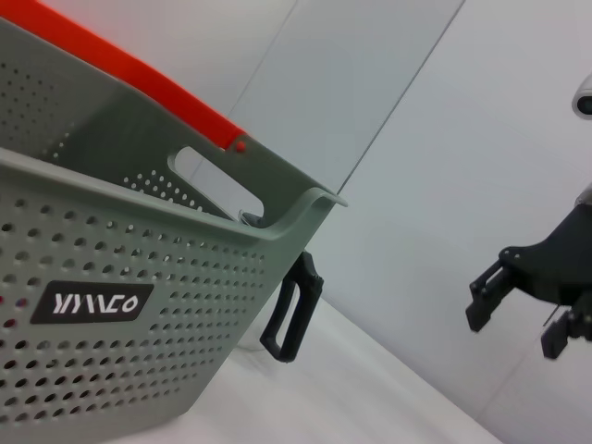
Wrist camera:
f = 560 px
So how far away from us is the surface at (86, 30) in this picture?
Approx. 44.5 cm
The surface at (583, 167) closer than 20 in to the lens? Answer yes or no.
No
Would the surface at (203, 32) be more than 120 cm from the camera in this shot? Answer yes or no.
No
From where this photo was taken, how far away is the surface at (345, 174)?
Approx. 94.3 cm
